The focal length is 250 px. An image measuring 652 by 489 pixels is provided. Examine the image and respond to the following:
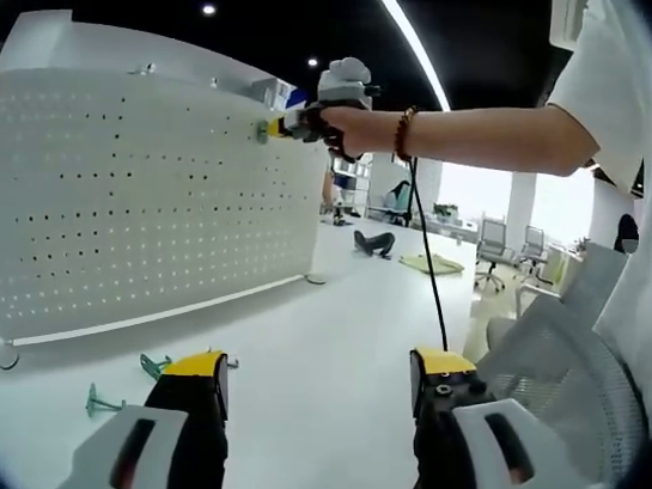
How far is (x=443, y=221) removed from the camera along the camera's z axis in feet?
11.217

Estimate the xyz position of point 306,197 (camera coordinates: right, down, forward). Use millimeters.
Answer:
(-44, -109, 583)

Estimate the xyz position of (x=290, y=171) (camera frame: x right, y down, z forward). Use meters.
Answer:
(-0.075, -0.154, 0.515)

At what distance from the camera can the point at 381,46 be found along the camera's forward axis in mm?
2481

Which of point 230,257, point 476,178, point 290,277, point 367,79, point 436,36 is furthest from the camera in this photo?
point 476,178

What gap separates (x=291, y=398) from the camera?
257 mm

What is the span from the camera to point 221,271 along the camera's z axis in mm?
438

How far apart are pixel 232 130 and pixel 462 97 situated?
456.1 cm

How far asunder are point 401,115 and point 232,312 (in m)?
0.406

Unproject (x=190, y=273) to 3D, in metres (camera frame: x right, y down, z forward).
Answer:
(-0.227, 0.050, 0.382)

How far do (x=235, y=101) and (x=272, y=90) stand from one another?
2.786m

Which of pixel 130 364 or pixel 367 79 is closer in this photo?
pixel 130 364

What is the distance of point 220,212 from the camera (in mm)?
405

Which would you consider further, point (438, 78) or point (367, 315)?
point (438, 78)

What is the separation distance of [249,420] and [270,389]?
0.057 metres

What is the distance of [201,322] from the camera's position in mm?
370

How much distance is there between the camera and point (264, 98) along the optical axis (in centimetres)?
251.7

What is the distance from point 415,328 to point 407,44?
3.379 meters

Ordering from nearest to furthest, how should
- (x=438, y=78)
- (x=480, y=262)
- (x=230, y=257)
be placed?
1. (x=230, y=257)
2. (x=438, y=78)
3. (x=480, y=262)

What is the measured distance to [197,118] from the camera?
1.040 ft

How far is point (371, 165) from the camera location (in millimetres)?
5053

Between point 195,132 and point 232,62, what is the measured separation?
3.214 m

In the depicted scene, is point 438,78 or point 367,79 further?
point 438,78
